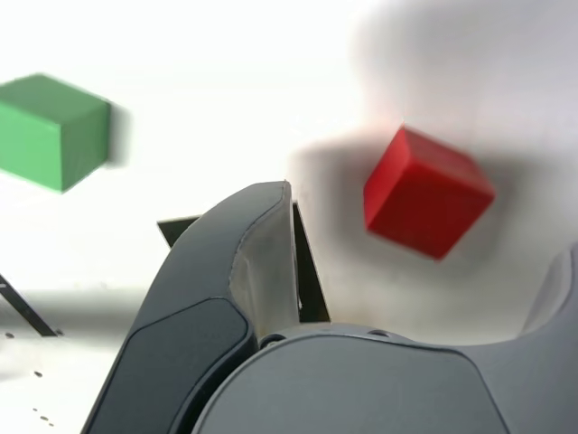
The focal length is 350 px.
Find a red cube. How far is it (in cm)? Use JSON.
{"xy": [426, 192], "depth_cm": 14.7}
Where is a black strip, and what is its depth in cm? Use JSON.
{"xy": [14, 297], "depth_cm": 31.2}
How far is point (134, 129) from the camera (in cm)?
19.9
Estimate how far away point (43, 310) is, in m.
0.316
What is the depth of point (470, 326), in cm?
24.3
